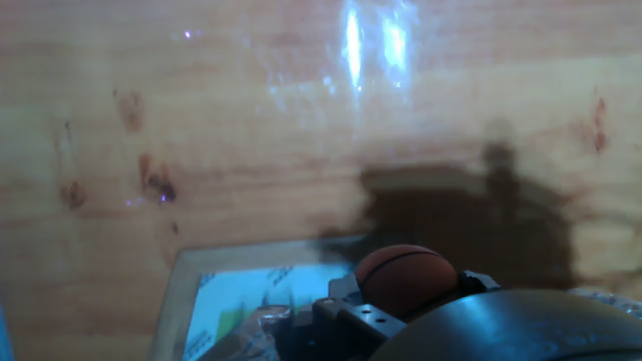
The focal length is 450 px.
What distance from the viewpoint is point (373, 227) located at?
0.477m

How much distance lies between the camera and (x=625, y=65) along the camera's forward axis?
1.394ft

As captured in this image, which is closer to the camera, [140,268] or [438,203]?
[438,203]

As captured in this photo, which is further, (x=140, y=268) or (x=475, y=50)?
(x=140, y=268)

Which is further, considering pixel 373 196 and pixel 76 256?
pixel 76 256

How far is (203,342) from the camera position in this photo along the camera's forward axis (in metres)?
0.420

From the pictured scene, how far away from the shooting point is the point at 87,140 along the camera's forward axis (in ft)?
1.598

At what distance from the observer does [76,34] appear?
0.466 metres

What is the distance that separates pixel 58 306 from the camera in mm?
529

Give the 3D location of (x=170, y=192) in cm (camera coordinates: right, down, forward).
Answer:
(-17.0, 0.9, 49.0)

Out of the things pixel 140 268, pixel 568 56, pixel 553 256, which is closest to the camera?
pixel 568 56

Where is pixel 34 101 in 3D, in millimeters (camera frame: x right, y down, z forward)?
(-311, -87, 484)

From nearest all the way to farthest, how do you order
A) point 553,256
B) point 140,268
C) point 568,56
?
point 568,56 → point 553,256 → point 140,268

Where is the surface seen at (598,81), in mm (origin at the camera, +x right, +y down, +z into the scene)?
(255, -96, 430)

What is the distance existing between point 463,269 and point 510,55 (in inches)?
8.56

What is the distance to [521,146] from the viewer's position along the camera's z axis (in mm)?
447

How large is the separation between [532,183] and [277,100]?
268mm

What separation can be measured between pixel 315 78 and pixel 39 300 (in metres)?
0.411

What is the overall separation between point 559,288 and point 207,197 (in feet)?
1.246

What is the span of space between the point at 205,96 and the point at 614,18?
0.397 meters

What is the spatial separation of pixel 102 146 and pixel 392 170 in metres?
0.308

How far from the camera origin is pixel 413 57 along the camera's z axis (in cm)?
44.1

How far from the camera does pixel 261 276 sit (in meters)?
0.462
